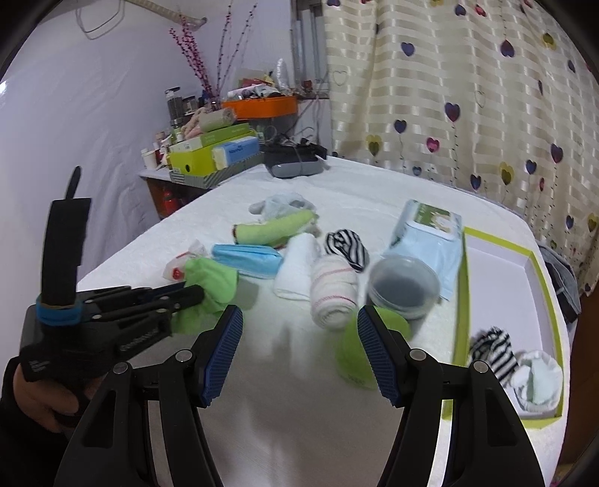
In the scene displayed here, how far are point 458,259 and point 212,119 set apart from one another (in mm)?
795

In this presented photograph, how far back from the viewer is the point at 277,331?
0.225m

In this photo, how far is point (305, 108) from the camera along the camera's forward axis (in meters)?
0.810

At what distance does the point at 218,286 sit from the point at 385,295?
0.150 meters

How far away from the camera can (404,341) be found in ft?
0.272

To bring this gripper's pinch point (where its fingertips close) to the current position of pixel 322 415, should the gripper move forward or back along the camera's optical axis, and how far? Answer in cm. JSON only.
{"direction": "forward", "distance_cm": 2.6}

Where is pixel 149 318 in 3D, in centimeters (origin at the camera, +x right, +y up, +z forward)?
(-9.6, -4.4, 12.3)

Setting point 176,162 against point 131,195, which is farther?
point 131,195

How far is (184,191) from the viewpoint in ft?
3.596

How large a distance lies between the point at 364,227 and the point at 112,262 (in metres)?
0.462

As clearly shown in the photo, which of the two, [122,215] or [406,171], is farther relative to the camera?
[122,215]

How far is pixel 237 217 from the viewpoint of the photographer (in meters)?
0.410

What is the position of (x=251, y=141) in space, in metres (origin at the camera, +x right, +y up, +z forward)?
(-0.139, 0.333, 0.634)

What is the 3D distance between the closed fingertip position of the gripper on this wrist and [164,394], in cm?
8.8

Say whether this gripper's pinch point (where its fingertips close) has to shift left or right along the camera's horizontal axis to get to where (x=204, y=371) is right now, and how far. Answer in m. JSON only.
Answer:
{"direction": "left", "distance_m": 0.033}

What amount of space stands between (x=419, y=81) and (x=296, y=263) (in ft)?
2.235

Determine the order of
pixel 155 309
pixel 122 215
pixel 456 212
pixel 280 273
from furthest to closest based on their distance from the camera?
pixel 122 215, pixel 456 212, pixel 280 273, pixel 155 309

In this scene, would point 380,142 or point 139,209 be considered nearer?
point 380,142

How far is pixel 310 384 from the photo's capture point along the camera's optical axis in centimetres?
17.8

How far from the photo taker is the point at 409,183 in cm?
49.0

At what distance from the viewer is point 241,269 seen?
0.276m

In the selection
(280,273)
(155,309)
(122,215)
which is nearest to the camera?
(155,309)

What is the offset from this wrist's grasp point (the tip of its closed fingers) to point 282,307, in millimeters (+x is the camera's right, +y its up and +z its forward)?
(-18, -25, 119)

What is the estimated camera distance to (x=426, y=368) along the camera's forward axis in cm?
6.5

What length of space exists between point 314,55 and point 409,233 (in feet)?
3.153

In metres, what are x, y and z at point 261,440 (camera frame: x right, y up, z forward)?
(-0.030, -0.152, 0.138)

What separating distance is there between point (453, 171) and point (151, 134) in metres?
1.332
